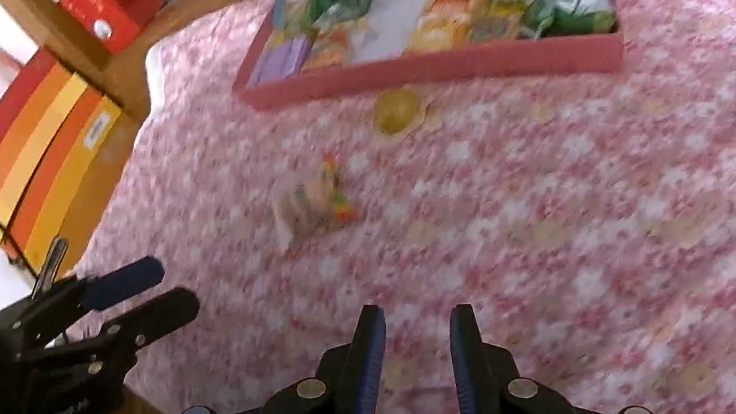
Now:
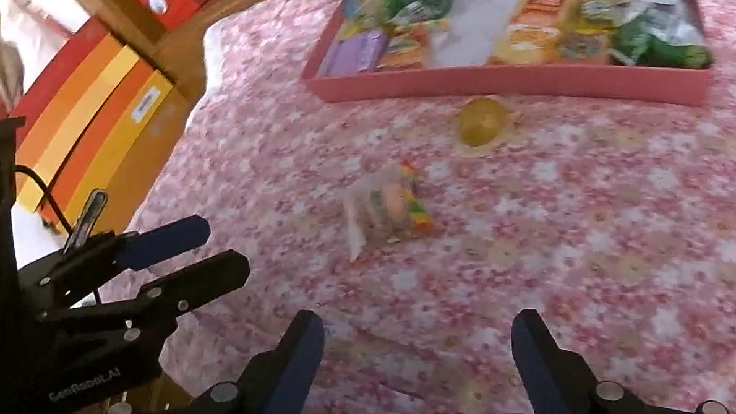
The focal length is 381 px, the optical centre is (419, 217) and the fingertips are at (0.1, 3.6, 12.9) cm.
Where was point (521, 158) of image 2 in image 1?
[435, 141]
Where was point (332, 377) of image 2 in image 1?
[269, 367]
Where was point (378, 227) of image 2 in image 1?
[304, 221]
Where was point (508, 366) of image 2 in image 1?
[430, 340]
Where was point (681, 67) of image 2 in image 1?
[588, 34]
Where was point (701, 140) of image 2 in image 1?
[617, 103]
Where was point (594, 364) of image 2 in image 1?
[517, 335]
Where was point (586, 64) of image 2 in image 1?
[494, 43]
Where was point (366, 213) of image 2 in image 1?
[292, 209]
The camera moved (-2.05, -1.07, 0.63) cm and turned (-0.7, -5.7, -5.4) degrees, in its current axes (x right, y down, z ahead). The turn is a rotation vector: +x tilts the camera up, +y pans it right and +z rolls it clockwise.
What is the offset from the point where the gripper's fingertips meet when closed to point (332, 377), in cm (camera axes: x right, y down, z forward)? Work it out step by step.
Same point in image 1: (269, 367)
Lens distortion: too large to triangulate
Depth ≈ 16.4 cm
Right of the camera ≈ -4.1 cm
Down from the camera ≈ 7.5 cm
Offset = (right, down, depth) - fingertips = (-4.1, 7.5, 16.4) - (0.1, 3.6, 12.9) = (-4.2, 3.9, 3.5) cm
Between the fingers? no
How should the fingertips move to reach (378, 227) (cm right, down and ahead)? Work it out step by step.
Same point in image 1: (304, 221)
Lens distortion: too large to triangulate
Depth ≈ 20.4 cm
Right of the camera = (x - centre x) * depth / focal length = (378 - 419) * 20.4 / 381 = -2.2 cm
Down from the camera = (y - centre y) * depth / focal length = (227 - 217) * 20.4 / 381 = 0.5 cm
Offset = (right, down, depth) - fingertips = (-2.2, 0.5, 20.4) - (0.1, 3.6, 12.9) = (-2.3, -3.1, 7.5) cm
Between the fingers? no
